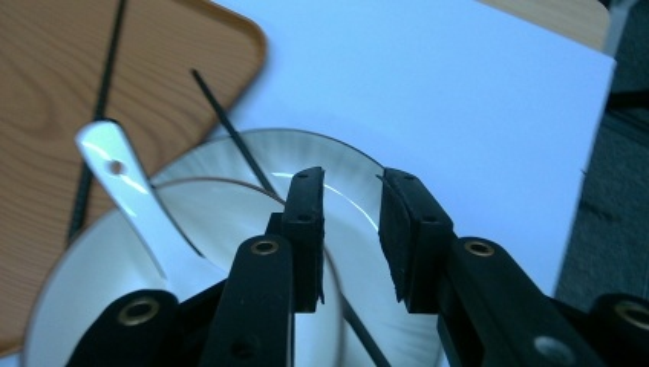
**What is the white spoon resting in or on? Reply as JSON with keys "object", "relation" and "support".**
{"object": "white spoon", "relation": "in", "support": "white round dish"}

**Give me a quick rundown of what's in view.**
A black two-jaw gripper is open over some pale round dishes, with a white spoon in the one at the front. Two dark, thin sticks like chopsticks lie nearby, one of them across the dishes and one over a brown wood-grain tray. A white sheet or board sits behind, with dark grey floor at the right edge.

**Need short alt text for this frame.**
Open black gripper above white dishes, spoon and dark sticks

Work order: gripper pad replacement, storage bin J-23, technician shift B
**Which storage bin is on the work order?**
J-23

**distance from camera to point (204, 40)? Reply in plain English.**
I'd estimate 10.2 inches.

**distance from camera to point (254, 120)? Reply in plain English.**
Estimated at 9.4 inches.

